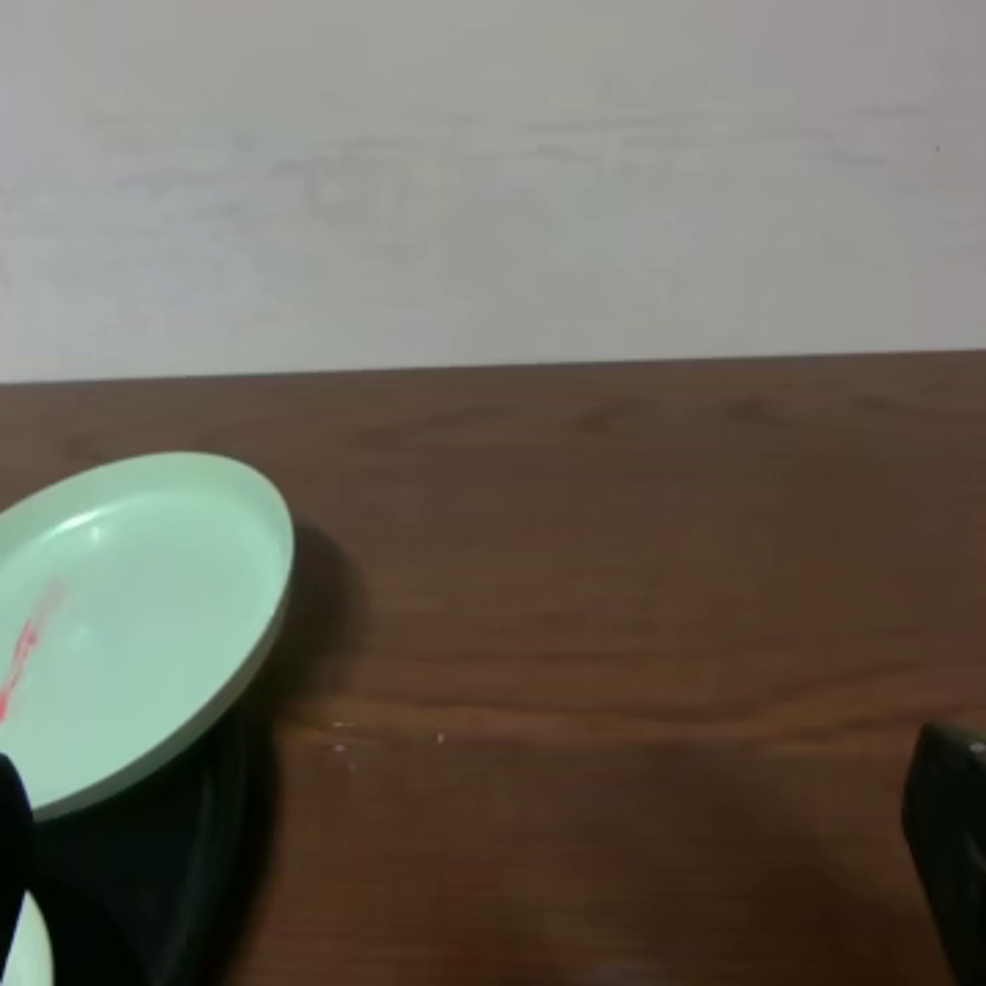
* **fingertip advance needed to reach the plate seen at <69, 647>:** 23.1 cm
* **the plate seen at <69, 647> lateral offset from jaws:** Left 15.4 cm
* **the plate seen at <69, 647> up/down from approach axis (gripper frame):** Down 13.9 cm
